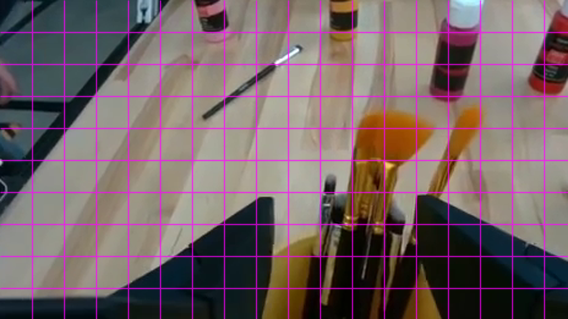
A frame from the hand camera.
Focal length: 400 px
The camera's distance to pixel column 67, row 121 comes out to 0.409 meters.
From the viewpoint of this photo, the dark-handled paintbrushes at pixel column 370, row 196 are 0.148 meters away.
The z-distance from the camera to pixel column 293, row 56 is 0.452 meters.
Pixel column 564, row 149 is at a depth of 0.319 meters.
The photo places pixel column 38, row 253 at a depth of 0.307 meters.
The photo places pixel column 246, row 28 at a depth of 0.506 meters.
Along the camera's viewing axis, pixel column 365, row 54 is 0.442 meters out.
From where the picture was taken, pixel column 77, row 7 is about 2.514 meters away.
